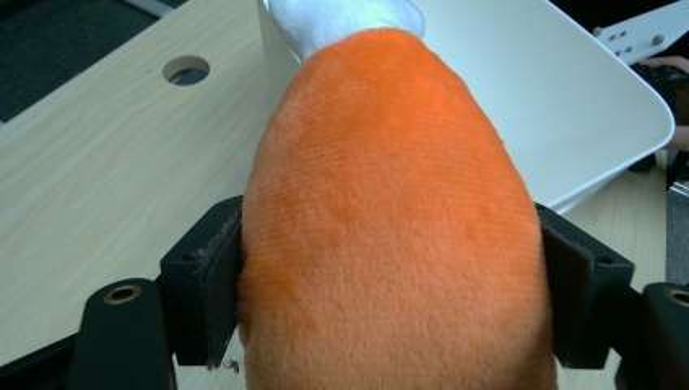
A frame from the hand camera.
Q: Does the point at [616, 296] lie farther from the camera than the point at [223, 169]?
A: No.
Q: Does the point at [499, 203] lie farther from the camera than the point at [184, 195]?
A: No.
Q: Does the point at [387, 242] lie farther from the camera than the point at [324, 36]?
A: No.
